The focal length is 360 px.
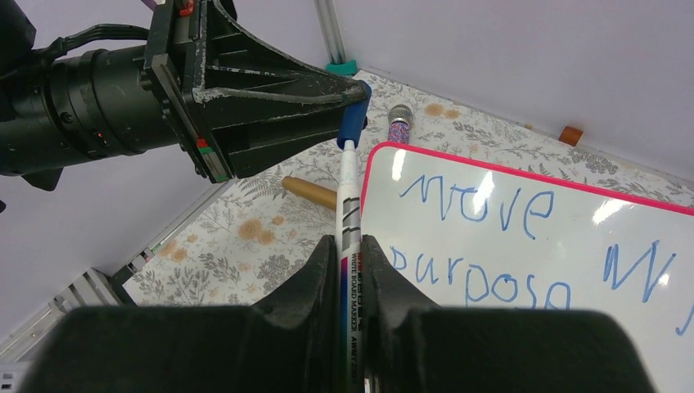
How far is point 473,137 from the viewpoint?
0.69 m

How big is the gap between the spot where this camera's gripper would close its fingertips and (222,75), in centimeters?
10.7

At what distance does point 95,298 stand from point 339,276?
71.1 centimetres

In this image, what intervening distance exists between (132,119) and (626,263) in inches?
15.79

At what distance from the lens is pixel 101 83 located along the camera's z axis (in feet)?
0.59

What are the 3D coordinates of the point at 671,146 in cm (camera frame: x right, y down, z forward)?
(50.8, -8.5, 55.4)

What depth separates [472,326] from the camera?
0.107 feet

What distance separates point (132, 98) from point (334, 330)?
0.16 meters

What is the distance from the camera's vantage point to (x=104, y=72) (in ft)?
0.59

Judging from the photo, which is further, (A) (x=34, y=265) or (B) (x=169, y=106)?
(A) (x=34, y=265)

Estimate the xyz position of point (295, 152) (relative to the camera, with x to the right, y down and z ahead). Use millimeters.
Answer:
(-31, -27, 198)

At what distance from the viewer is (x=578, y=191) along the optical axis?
32.7 centimetres

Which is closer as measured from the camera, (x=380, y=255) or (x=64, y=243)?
(x=380, y=255)

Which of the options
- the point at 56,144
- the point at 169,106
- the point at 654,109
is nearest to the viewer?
the point at 169,106

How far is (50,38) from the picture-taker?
0.48 meters

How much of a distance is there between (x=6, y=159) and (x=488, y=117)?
71.8 cm

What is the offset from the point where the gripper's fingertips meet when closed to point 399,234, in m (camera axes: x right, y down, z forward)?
(0.059, 0.022, 0.268)

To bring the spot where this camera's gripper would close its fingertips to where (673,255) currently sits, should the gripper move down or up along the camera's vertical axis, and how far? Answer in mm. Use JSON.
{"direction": "down", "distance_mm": 29}

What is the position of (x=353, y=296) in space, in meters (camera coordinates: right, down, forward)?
(0.001, 0.030, 0.112)

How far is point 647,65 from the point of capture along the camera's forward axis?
1.628ft

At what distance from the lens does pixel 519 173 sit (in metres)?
0.35

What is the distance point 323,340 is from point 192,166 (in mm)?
754

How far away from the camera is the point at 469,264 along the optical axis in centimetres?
38.4

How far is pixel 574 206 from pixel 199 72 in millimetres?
333

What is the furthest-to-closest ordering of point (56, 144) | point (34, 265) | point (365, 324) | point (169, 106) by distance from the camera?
point (34, 265) > point (56, 144) > point (169, 106) > point (365, 324)

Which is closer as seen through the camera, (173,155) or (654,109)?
(654,109)

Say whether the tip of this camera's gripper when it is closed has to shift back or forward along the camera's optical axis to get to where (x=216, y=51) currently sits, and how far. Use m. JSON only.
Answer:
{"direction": "forward", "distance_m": 0.051}
